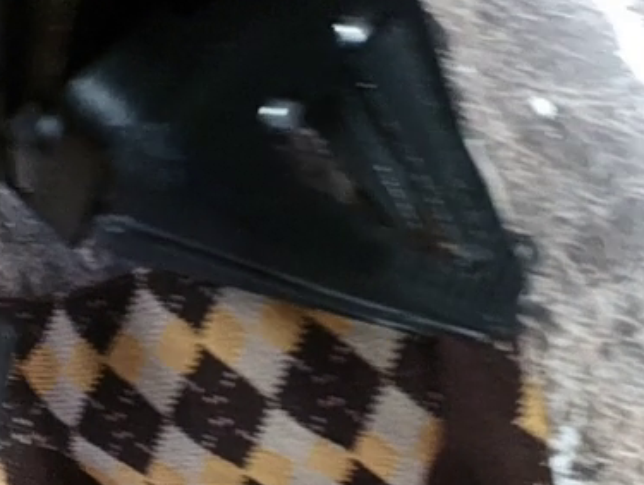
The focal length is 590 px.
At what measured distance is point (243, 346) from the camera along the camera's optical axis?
0.463 feet

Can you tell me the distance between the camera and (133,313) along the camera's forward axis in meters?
0.150

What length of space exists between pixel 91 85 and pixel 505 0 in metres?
0.097

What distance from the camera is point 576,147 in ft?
0.391

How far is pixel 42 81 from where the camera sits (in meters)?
0.072

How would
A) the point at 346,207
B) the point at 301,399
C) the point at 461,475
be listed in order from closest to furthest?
the point at 346,207 → the point at 461,475 → the point at 301,399

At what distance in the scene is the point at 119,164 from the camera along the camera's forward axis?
68 millimetres

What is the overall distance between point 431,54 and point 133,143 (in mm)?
59

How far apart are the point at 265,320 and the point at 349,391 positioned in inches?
1.02

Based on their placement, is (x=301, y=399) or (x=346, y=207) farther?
(x=301, y=399)

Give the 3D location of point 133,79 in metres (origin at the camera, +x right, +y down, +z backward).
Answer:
(-0.023, -0.019, -0.067)

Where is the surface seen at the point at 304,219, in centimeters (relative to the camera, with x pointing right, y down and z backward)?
(-0.2, -0.3, -8.2)

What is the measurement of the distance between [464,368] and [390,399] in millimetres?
25

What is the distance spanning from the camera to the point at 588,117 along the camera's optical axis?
4.63 inches

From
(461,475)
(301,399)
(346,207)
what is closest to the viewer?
(346,207)

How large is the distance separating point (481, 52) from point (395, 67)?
3.6 cm

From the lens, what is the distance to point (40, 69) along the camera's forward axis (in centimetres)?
7.0

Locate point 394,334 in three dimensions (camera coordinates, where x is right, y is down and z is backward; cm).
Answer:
(1.6, 2.1, -13.2)

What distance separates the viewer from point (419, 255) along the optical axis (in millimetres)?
99

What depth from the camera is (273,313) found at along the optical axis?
0.456ft

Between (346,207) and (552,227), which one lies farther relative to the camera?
(552,227)

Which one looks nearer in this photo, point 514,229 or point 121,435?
point 514,229
